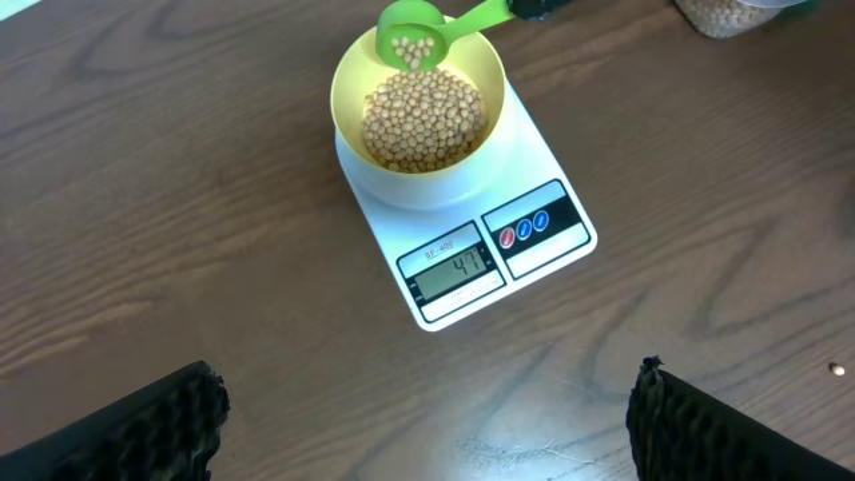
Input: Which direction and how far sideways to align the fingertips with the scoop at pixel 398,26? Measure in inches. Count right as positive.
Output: -0.7
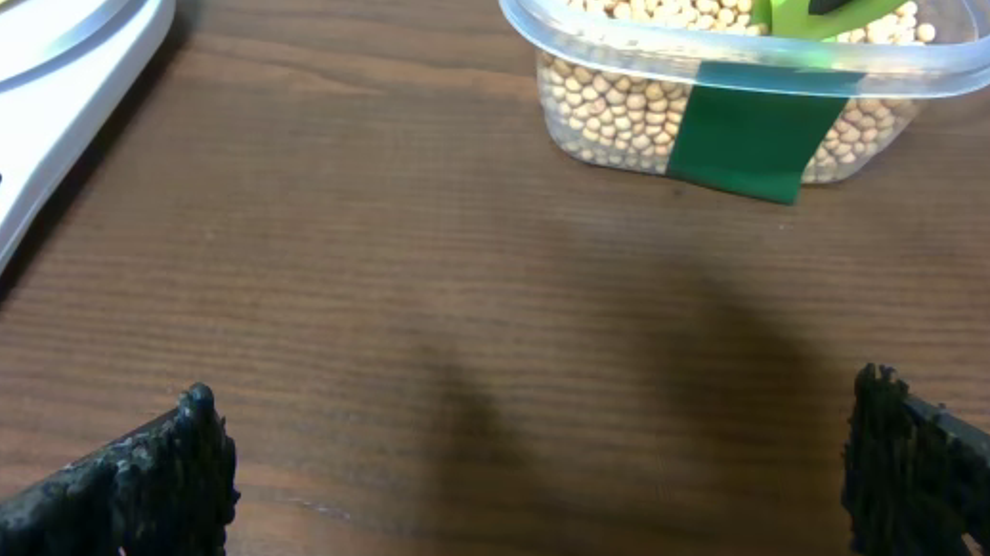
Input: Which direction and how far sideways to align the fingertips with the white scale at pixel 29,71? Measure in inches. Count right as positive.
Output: -7.2
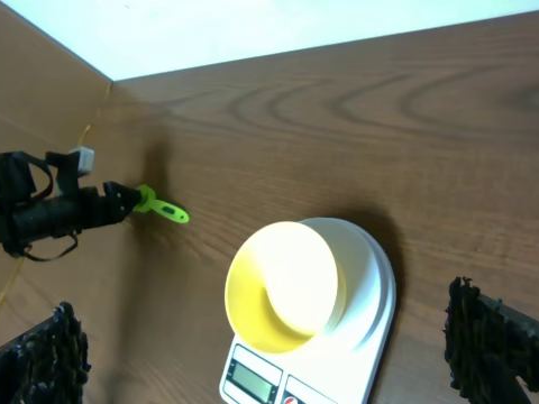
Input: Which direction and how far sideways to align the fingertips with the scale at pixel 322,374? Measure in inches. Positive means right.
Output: +2.5
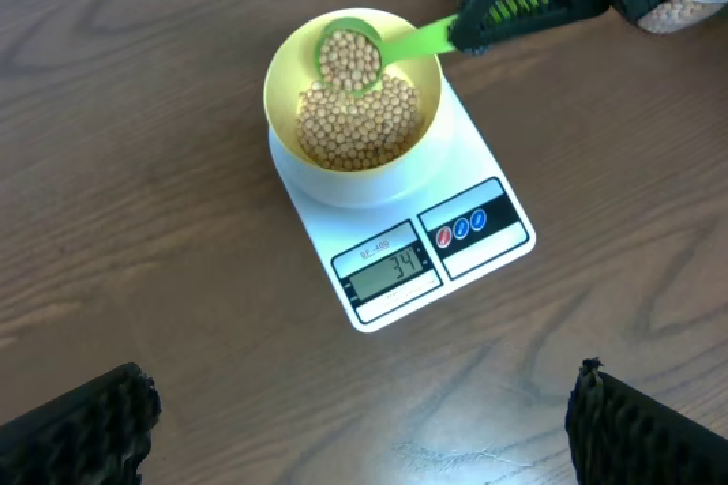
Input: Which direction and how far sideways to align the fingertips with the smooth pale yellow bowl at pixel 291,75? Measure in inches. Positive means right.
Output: -2.1
